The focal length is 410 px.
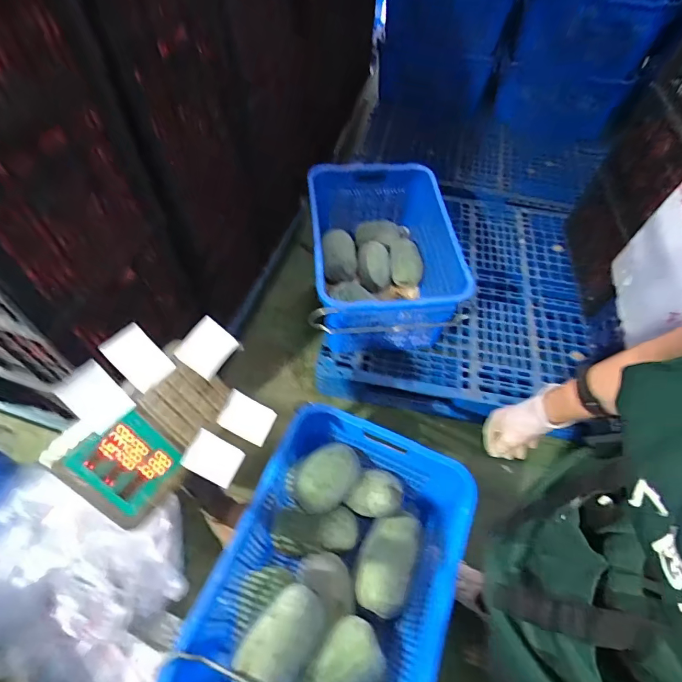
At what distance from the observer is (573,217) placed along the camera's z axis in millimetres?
1487

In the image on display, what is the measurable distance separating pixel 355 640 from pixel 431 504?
1.149ft

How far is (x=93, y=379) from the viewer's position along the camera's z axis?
0.552 m

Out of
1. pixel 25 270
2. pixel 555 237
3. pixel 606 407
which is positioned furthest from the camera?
pixel 555 237

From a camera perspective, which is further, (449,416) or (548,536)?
(449,416)

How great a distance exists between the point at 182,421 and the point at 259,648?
1.472 feet

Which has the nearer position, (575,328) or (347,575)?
(347,575)

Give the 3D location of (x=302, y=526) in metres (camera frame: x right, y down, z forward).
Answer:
(-0.092, 0.442, 0.972)

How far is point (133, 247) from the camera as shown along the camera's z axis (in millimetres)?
806

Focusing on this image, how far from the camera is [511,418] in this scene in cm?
60.1

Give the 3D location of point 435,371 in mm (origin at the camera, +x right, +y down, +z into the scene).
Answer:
(305, 97, 1311)

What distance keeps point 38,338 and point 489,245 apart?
5.080 ft

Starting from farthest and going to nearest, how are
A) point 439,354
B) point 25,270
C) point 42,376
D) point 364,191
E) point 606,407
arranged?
point 364,191 → point 439,354 → point 42,376 → point 25,270 → point 606,407

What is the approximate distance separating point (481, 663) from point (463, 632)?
7.2 centimetres

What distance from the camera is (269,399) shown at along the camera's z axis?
4.481 feet

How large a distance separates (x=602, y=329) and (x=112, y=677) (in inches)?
66.34

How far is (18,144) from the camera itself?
54.5 centimetres

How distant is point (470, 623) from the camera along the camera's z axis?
102.5 cm

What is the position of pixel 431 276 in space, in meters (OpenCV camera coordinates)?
(0.319, -0.229, 1.445)

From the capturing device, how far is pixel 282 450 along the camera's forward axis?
937 millimetres

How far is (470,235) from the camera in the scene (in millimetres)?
1723

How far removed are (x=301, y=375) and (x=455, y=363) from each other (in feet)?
1.724

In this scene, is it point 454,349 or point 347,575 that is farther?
point 454,349
